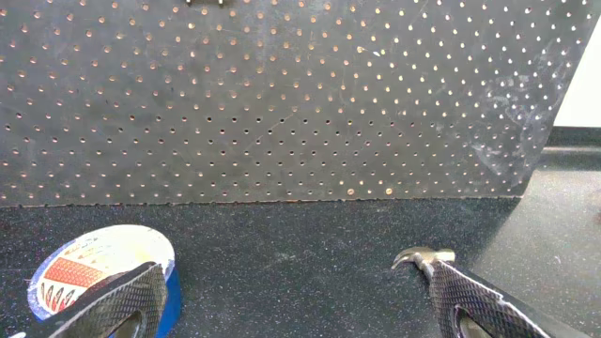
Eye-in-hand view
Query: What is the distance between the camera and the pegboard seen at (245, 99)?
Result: ~12.5 in.
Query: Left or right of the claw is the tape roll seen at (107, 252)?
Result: Left.
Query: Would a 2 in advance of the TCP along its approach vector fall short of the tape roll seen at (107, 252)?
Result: Yep.
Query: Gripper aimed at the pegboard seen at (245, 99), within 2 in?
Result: Nope.
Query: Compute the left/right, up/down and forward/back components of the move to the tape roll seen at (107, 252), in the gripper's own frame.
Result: Left 6.4 in, down 4.2 in and forward 4.6 in.
